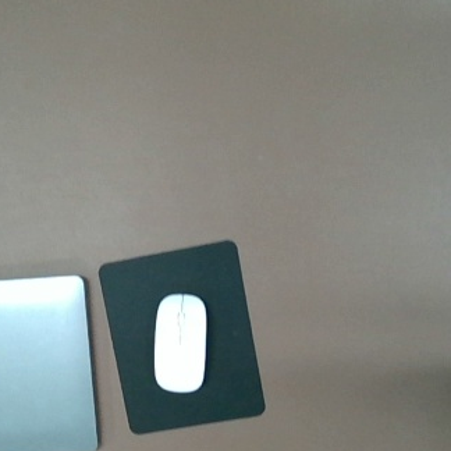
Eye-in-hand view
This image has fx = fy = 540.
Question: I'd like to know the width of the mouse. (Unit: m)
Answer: around 0.058 m

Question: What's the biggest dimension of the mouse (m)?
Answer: around 0.113 m

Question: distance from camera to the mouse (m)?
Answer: around 0.613 m

